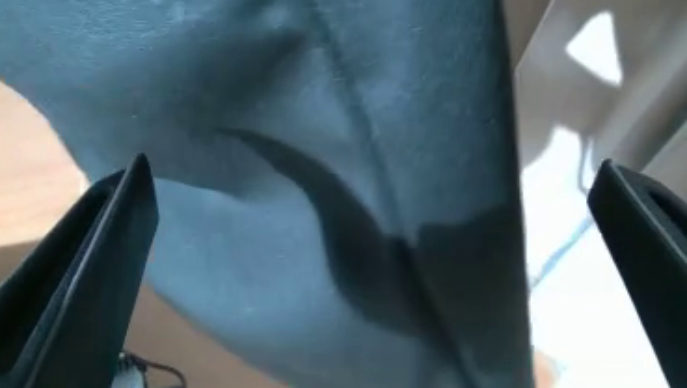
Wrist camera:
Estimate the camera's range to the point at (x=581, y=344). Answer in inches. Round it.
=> Roughly 41 in
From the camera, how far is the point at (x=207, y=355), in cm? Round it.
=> Roughly 112 cm
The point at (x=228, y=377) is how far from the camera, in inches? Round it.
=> Roughly 44 in
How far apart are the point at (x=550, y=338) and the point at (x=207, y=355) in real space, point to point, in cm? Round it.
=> Roughly 63 cm
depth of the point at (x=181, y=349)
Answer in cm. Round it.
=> Roughly 113 cm
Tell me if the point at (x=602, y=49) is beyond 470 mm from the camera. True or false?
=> True
